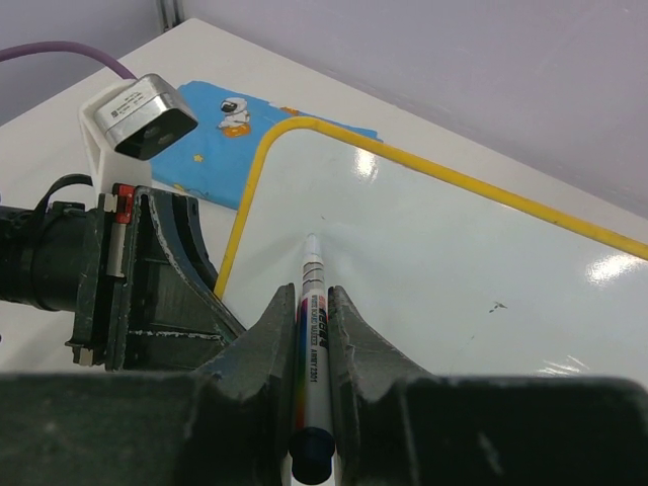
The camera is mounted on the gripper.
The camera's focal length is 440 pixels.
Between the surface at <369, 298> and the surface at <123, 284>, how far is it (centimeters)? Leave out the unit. 12.6
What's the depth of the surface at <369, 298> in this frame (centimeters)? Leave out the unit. 21.6
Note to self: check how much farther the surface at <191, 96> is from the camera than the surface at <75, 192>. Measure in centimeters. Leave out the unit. 11.6
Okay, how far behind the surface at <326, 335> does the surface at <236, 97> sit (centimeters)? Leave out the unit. 47.2
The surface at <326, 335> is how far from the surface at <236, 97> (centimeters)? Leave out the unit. 53.6
